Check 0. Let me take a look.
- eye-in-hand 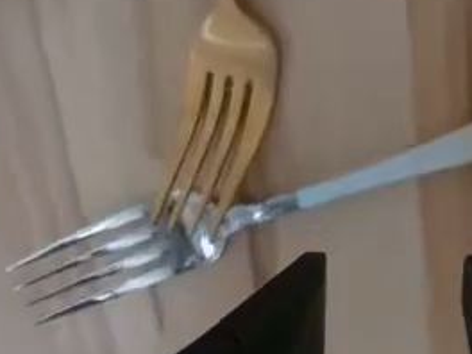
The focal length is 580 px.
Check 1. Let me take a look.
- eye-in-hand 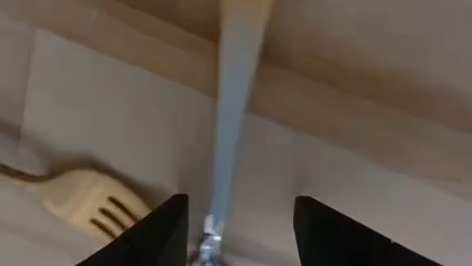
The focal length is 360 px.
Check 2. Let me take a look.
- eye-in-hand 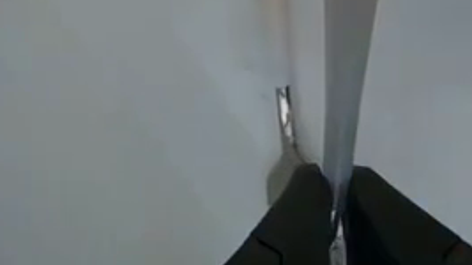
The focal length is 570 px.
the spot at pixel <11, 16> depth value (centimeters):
18.6
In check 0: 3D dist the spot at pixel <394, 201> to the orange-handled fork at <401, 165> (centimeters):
1.1
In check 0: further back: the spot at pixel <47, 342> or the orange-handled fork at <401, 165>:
spot at pixel <47, 342>
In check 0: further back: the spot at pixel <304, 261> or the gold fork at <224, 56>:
gold fork at <224, 56>
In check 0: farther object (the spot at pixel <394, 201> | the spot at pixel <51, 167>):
spot at pixel <51, 167>
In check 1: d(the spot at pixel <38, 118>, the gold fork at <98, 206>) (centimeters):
3.2
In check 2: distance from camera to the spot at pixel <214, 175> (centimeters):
19.6
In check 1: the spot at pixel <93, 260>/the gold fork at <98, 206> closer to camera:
spot at pixel <93, 260>
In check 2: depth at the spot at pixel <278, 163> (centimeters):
18.9
